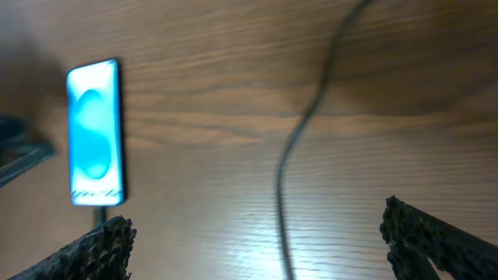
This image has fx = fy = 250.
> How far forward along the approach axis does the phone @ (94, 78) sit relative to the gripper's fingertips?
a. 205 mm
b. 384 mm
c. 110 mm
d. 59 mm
a. 205 mm
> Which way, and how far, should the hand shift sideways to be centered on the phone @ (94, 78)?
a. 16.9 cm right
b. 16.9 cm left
b. 16.9 cm left
